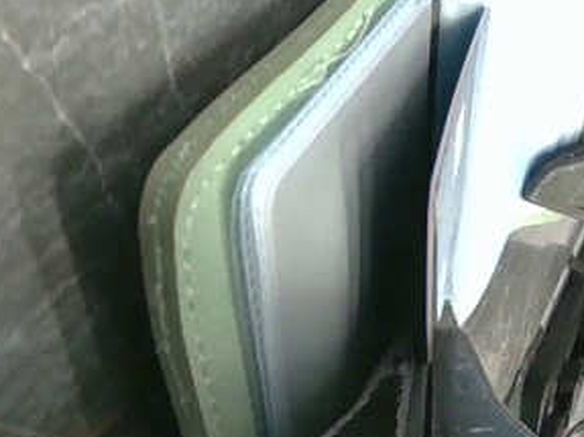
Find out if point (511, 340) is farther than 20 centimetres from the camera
Yep
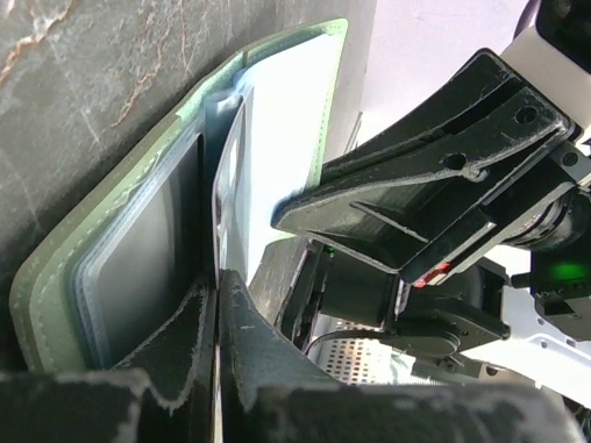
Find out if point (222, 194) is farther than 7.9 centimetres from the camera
Yep
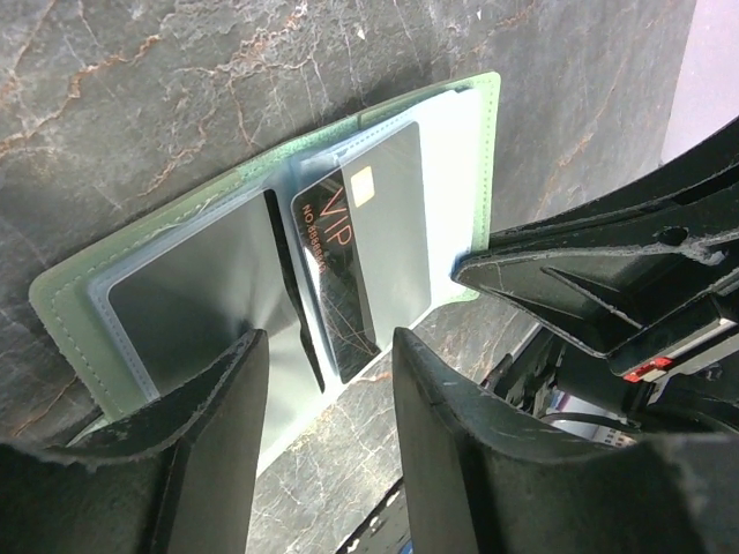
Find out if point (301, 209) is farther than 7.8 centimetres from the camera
Yep
